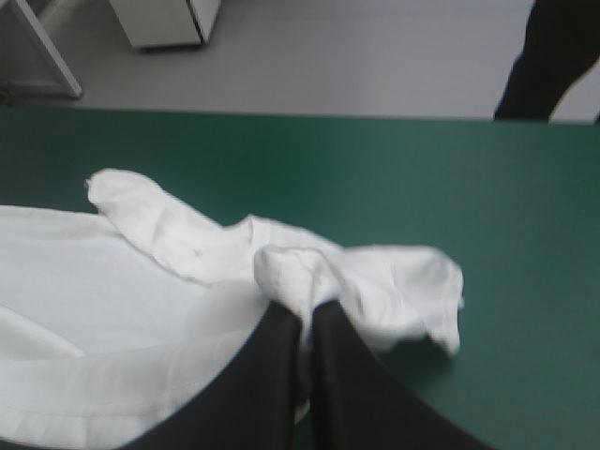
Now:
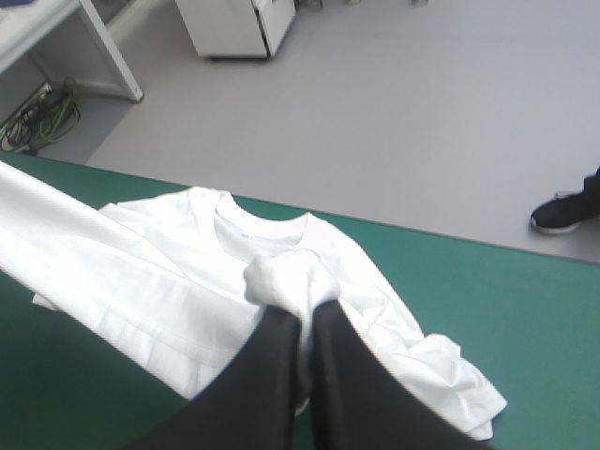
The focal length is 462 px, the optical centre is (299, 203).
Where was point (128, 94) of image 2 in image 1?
[68, 90]
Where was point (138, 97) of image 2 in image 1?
[77, 94]
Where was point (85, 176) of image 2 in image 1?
[83, 115]
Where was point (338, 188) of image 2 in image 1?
hidden
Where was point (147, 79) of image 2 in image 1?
[85, 74]
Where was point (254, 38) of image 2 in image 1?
[187, 26]
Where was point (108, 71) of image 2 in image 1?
[44, 68]
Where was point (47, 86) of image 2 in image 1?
out of view
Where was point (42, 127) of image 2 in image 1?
out of view
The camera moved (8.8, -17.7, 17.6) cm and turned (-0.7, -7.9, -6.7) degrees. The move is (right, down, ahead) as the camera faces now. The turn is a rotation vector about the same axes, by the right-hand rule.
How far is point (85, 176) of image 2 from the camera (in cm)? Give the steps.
Same point in image 1: (83, 115)
Lens distortion: small
With the camera's turn undone = (83, 115) rotated by (0.7, 7.9, 6.7) degrees = (167, 94)
Parallax in x = 167 − 85 = 82 px
Pixels from centre = 167 − 299 = -132 px
Depth = (focal length × move right − pixels from centre × move ahead) ÷ parallax = (462 × 8.8 − (-132) × 17.6) ÷ 82 = (4065.6 − (-2323.2)) ÷ 82 = 6388.8 ÷ 82 = 77.9 cm
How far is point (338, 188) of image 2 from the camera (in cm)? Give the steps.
Same point in image 1: hidden, so can't triangulate
Estimated depth ≈ 162.1 cm
